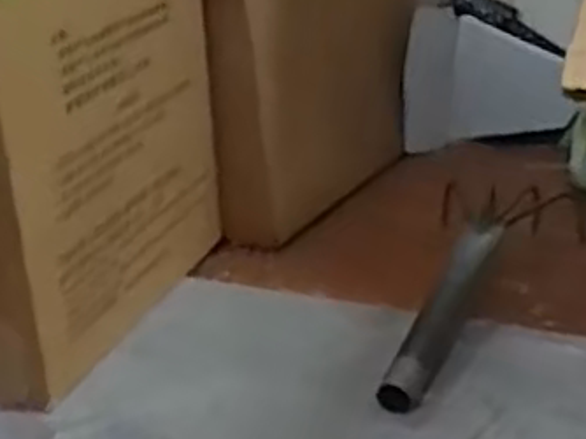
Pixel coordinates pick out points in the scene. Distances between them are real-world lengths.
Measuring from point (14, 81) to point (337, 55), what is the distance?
420 millimetres

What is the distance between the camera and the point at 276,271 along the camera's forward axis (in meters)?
0.92

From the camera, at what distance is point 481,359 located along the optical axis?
752mm

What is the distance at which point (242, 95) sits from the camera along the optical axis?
2.931ft

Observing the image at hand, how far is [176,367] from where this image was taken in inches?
28.44

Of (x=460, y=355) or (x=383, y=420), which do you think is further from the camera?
(x=460, y=355)

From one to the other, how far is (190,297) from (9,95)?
0.791 feet

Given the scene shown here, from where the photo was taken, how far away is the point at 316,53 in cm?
96.8

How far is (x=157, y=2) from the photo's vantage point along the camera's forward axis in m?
0.80

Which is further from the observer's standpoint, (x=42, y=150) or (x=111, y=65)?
(x=111, y=65)

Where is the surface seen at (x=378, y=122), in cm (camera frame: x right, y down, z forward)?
(8.5, -9.7, 108.3)

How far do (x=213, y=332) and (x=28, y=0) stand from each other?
263 millimetres

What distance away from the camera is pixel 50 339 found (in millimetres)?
709

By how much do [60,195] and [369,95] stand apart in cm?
43.9

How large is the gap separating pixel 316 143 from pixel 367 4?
0.517 ft

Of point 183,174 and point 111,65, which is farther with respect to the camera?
point 183,174

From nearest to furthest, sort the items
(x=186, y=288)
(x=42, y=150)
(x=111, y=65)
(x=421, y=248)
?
(x=42, y=150)
(x=111, y=65)
(x=186, y=288)
(x=421, y=248)

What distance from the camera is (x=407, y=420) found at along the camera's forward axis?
0.68 metres

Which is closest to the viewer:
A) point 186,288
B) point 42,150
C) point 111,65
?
point 42,150

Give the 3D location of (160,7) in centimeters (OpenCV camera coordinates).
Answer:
(-10.0, -15.9, 81.1)

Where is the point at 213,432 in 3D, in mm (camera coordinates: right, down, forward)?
(-48, 128, 660)

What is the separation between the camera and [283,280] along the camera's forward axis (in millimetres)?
907

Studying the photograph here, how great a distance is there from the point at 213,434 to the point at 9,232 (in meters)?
0.18
